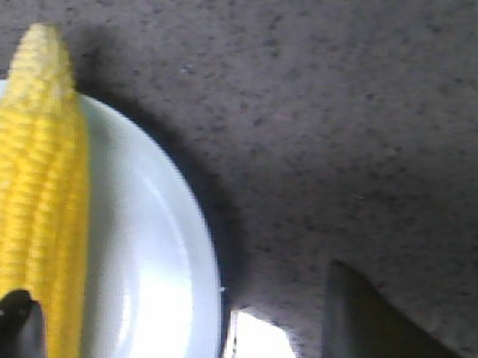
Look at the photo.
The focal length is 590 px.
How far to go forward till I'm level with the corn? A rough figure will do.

84 millimeters.

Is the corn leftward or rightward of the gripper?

Left.

